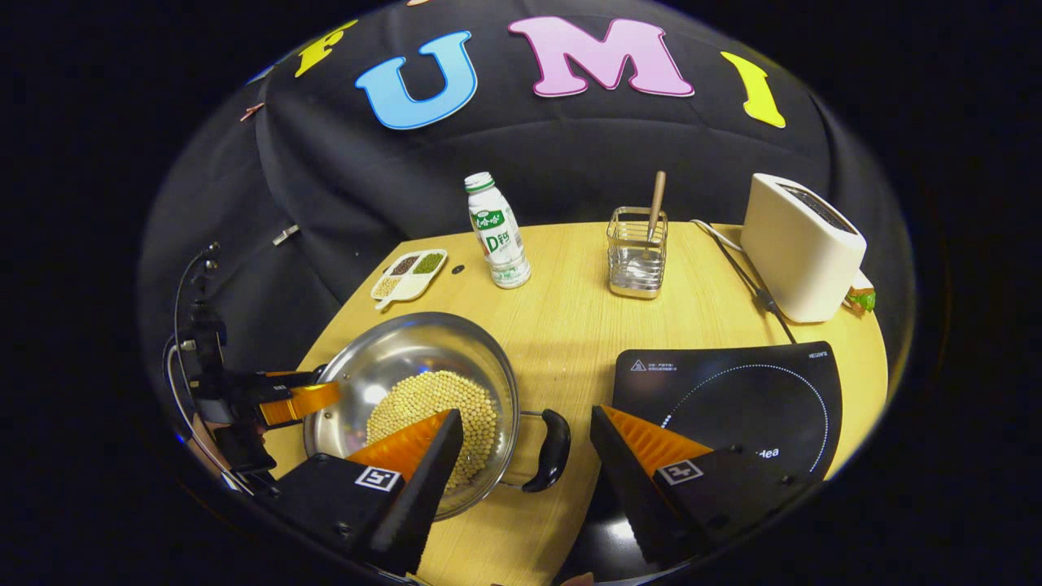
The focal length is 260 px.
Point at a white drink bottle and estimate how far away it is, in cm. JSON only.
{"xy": [496, 233], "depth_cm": 35.9}
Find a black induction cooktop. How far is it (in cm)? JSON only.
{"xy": [732, 391], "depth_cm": 16.3}
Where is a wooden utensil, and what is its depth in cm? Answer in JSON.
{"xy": [658, 200], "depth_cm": 31.7}
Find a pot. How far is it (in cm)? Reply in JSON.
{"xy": [407, 359], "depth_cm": 31.1}
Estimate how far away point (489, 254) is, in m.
0.389
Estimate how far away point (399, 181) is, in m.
0.606
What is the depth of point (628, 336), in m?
0.302
